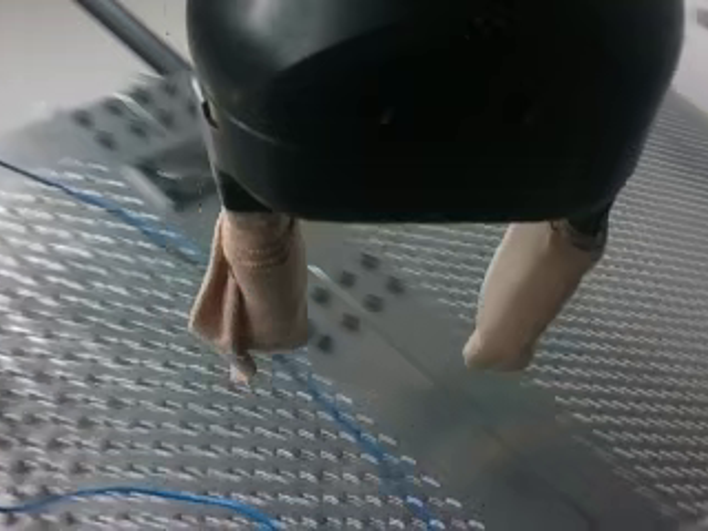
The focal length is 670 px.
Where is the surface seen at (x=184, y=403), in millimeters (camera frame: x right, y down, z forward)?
(-104, 85, 413)

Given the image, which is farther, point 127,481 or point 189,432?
point 189,432

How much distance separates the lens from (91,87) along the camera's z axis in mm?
618

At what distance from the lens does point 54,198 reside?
1.576ft

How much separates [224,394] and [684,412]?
15.23 inches

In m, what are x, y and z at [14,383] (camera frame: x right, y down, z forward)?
(-0.194, 0.068, 0.386)

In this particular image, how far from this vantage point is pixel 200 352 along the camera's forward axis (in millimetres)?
440

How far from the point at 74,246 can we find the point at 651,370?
1.562ft

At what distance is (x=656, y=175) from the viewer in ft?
2.646

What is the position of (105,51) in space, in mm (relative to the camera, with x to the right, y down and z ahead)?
(-239, -205, 657)

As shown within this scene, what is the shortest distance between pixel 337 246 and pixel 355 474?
7.61 inches

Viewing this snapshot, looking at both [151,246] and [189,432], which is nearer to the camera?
[189,432]

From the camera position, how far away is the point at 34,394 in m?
0.385

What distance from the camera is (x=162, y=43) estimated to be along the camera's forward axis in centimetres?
68.7

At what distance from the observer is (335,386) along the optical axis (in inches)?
18.09

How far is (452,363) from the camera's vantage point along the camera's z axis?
0.508m

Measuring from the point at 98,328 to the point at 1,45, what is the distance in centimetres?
33.6

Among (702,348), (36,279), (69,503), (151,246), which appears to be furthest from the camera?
(702,348)

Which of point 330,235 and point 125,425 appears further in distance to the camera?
point 330,235

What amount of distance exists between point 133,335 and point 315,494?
153 mm

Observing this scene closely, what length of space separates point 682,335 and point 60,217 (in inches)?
21.40

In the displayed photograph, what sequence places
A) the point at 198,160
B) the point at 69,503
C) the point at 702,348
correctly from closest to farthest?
the point at 69,503 → the point at 198,160 → the point at 702,348

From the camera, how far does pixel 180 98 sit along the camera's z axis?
59.5 cm
